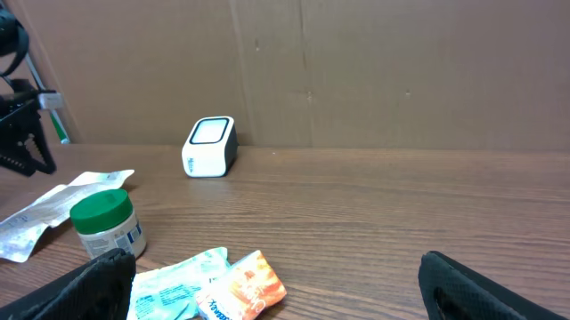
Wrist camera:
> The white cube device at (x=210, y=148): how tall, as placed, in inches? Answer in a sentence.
As it sits, the white cube device at (x=210, y=148) is 3.4 inches tall.
